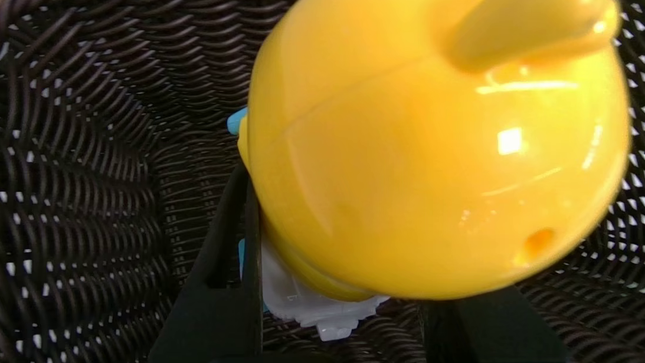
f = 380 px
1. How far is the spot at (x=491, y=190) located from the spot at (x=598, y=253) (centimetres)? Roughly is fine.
20
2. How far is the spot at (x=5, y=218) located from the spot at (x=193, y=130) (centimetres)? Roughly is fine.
11
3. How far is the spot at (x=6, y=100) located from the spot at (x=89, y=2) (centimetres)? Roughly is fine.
5
